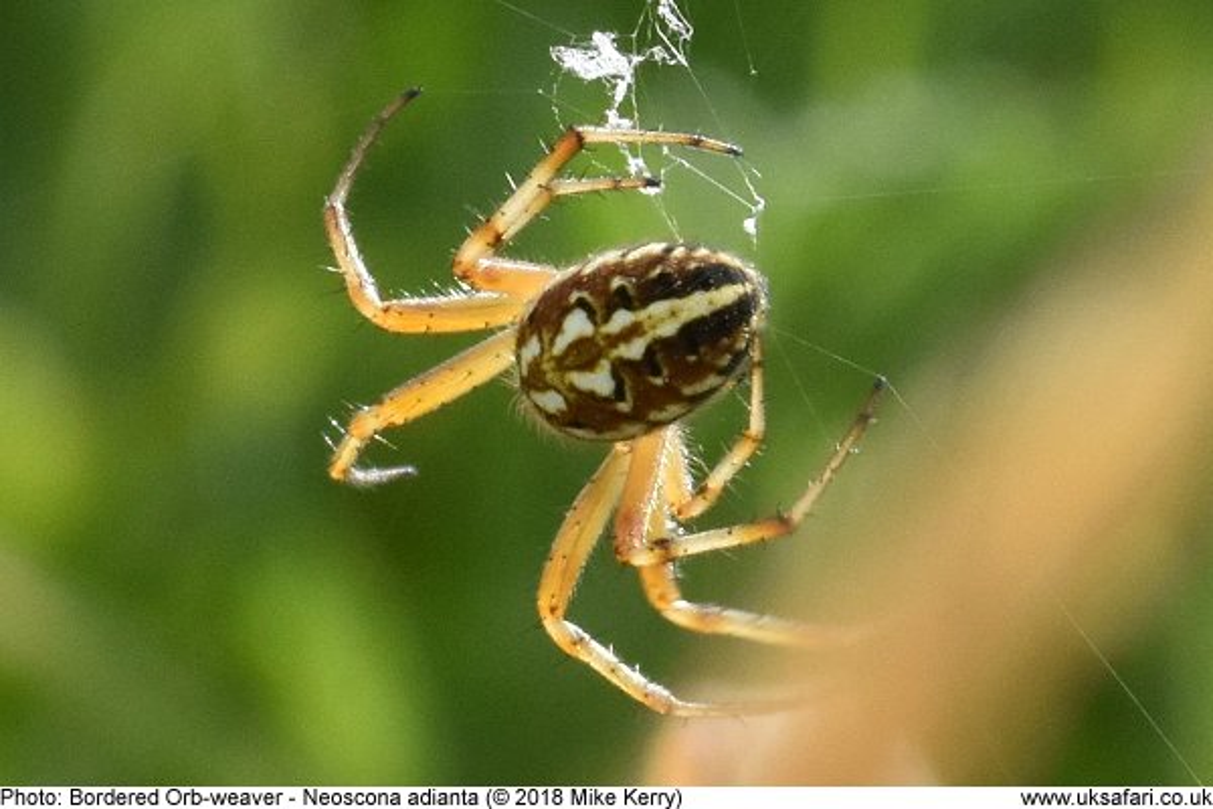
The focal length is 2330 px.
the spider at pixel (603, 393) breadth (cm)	1.3
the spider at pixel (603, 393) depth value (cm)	6.3
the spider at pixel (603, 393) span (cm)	2.0
